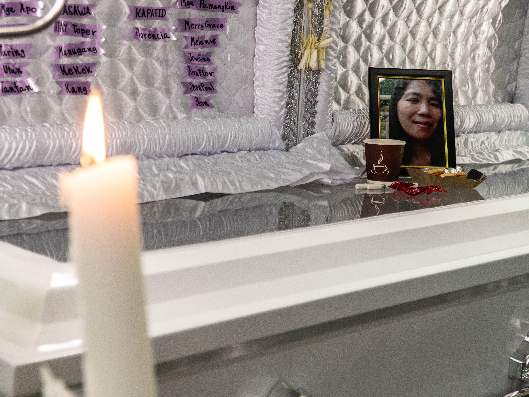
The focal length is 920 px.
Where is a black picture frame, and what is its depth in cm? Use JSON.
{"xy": [413, 76], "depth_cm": 183.9}
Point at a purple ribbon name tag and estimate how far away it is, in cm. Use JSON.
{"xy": [206, 4], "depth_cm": 176.3}
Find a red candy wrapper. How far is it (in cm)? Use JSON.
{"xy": [415, 190], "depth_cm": 156.5}
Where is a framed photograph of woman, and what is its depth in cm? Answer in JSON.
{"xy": [415, 114], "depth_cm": 182.4}
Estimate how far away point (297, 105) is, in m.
1.834
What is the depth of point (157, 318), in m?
1.057
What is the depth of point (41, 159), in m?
1.570
